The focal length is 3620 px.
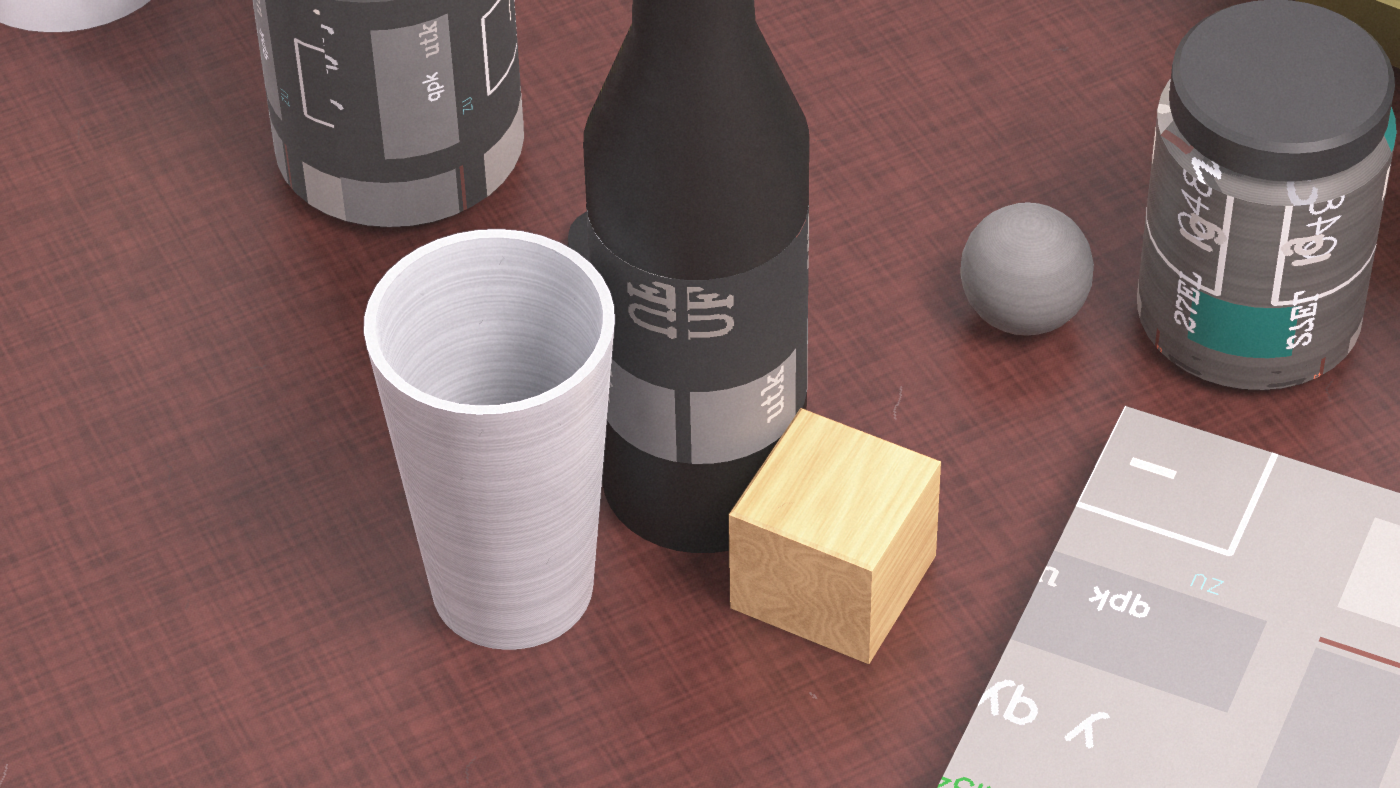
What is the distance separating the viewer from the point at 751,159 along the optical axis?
0.933 metres

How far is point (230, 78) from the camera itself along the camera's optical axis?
117.4 centimetres

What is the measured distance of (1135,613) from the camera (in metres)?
0.996

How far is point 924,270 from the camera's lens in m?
1.112

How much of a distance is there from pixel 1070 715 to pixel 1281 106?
0.182m

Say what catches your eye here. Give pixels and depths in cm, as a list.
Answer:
- jar (1266,194): 101.2 cm
- cup (502,462): 94.5 cm

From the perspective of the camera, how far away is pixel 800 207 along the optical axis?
3.146 ft

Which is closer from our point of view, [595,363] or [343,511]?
[595,363]

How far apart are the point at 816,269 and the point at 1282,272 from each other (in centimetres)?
15.4

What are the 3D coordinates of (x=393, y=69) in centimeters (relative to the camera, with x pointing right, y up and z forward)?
(-9.1, 9.6, 107.0)

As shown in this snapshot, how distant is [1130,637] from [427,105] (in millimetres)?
269

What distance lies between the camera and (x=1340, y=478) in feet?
3.367

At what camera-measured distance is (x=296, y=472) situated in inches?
41.84

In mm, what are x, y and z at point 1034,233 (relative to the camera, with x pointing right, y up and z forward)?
(99, 47, 1067)

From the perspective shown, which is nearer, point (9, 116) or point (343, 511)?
point (343, 511)

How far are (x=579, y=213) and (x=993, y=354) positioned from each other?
140mm

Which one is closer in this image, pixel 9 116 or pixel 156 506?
pixel 156 506

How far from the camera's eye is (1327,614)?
99.4cm
